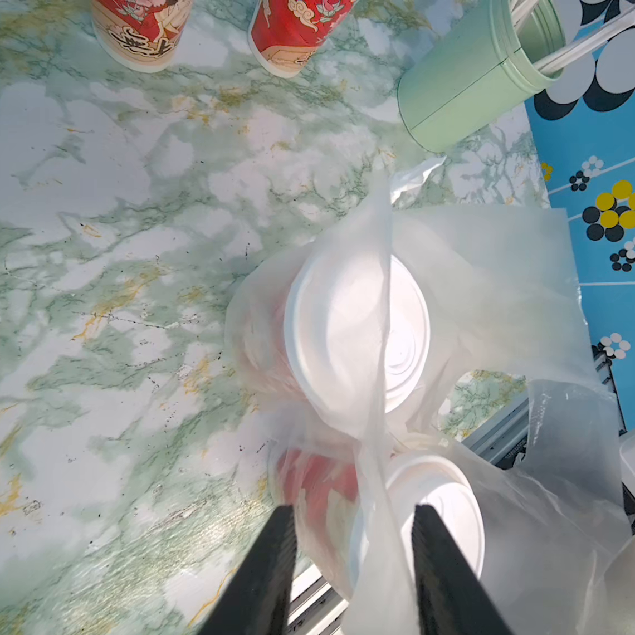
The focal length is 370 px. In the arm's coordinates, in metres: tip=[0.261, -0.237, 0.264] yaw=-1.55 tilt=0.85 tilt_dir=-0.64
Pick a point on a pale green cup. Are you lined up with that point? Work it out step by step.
Pale green cup: pixel (475, 75)
Spot straight below the gripper: (169, 428)
Error right in the image ≈ 0.251 m
Error up in the image ≈ 0.326 m
Image right, in the arm's axes = (cos(yaw), sin(yaw)) = (cos(-1.55), sin(-1.55)) = (0.021, -1.000)
Image up, in the arm's axes = (-sin(yaw), cos(yaw)) = (1.000, 0.021)
Move = error right × image right + error up × image up = 0.251 × (0.021, -1.000) + 0.326 × (1.000, 0.021) = (0.331, -0.244) m
Goal = tip + move = (0.261, -0.237) + (0.331, -0.244) = (0.592, -0.481) m
Distance to move = √(0.331² + (-0.244)²) = 0.411 m
Lined up (within 0.02 m)? 0.411 ≥ 0.02, so no
